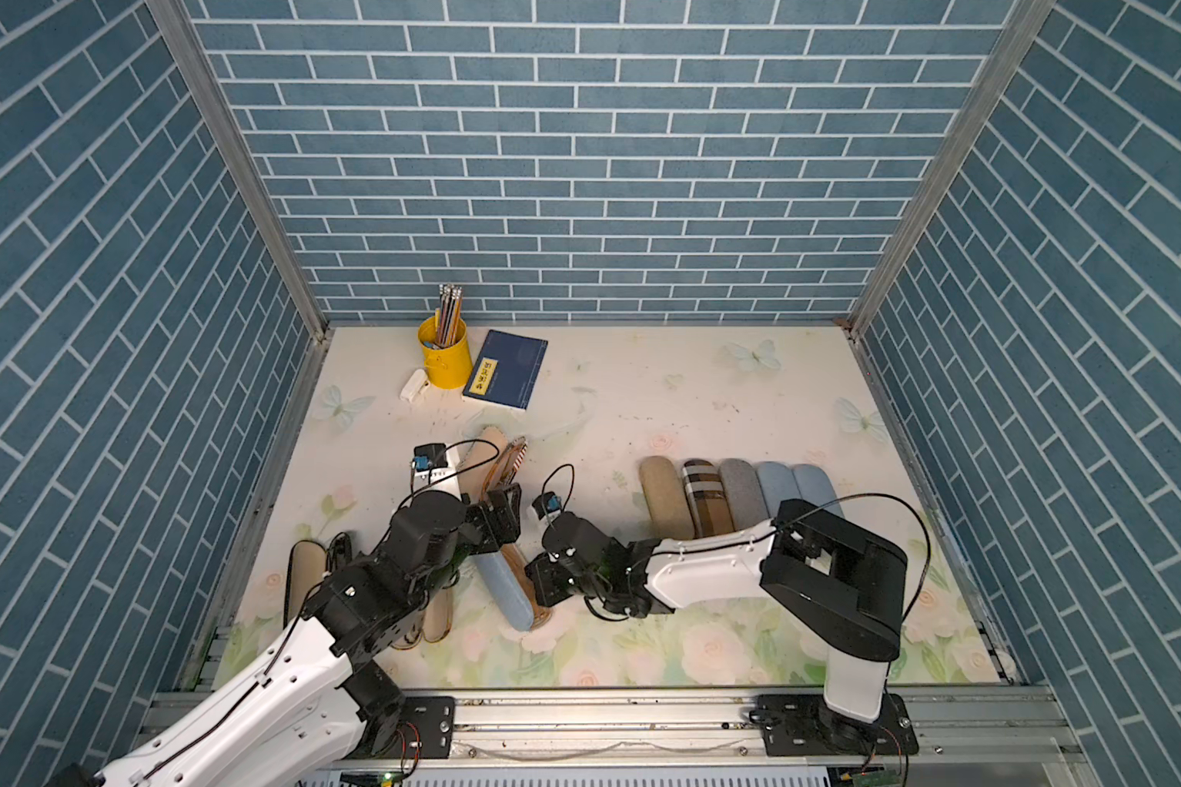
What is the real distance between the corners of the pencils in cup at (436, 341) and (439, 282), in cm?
10.9
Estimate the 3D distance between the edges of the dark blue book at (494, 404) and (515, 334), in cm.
17.3
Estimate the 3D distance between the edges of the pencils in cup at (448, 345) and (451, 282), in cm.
11.9
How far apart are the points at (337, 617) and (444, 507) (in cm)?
13.7
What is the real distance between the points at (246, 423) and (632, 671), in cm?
77.0
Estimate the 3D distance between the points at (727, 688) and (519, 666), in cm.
29.2
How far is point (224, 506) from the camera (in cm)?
93.0
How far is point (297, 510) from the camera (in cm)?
95.7
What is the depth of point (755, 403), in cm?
111.4
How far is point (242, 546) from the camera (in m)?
0.964
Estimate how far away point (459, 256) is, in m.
1.129
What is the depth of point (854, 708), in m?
0.623
